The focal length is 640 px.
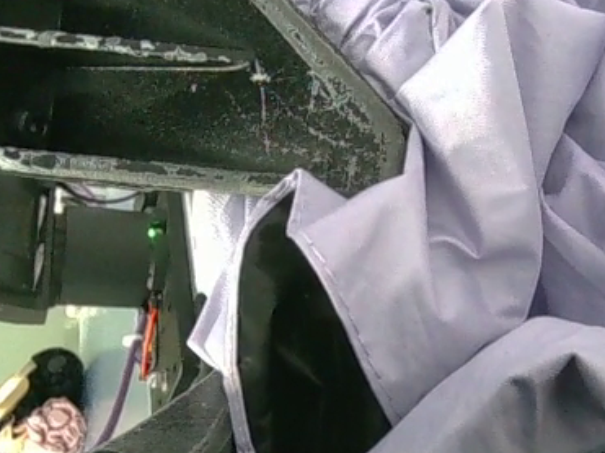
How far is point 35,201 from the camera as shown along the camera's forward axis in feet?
1.225

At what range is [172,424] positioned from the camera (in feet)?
0.334

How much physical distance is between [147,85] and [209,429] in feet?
0.223

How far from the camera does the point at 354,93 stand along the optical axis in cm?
12.1

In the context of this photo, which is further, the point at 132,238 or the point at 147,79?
the point at 132,238

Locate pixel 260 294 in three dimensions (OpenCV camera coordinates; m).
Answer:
(-0.007, 0.011, 0.108)

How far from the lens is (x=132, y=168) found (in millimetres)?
129

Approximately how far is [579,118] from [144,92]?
0.308 feet

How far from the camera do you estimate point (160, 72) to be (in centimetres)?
12.8

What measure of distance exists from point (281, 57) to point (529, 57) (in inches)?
2.09

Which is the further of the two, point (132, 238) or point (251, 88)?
point (132, 238)

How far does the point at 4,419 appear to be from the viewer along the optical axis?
2.495 ft

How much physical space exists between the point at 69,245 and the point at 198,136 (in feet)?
0.972

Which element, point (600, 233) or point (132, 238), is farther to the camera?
point (132, 238)

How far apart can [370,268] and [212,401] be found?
36mm

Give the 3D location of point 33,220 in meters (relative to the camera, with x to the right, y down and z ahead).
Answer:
(-0.149, -0.003, 0.370)

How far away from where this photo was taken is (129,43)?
12.7 centimetres

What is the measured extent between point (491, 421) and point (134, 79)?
93mm

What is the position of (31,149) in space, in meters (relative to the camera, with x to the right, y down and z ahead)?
(-0.055, -0.016, 0.136)

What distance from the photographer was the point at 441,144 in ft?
0.394

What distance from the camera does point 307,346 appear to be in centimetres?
11.1
